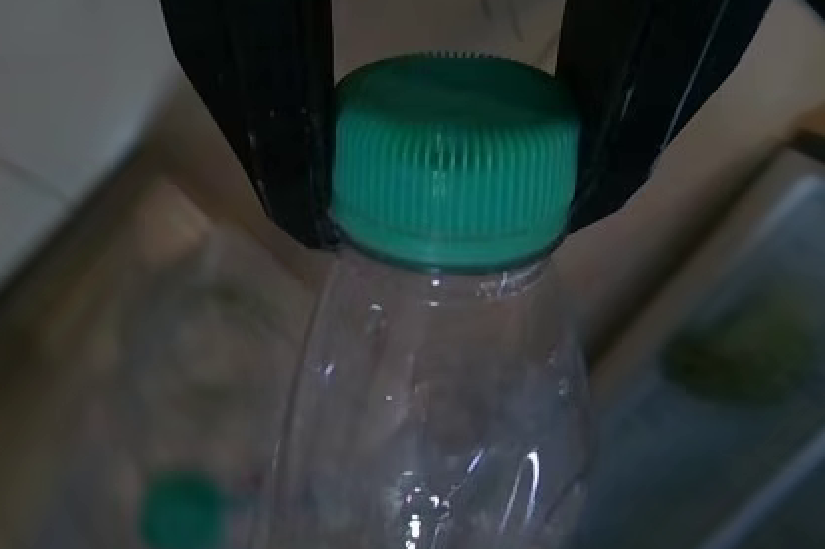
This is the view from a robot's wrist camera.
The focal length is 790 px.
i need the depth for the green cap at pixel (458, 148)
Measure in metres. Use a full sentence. In this image, the depth of the green cap at pixel (458, 148) is roughly 0.079 metres.
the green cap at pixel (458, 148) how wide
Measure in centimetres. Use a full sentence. The width across the green cap at pixel (458, 148) works out to 2.5 centimetres.
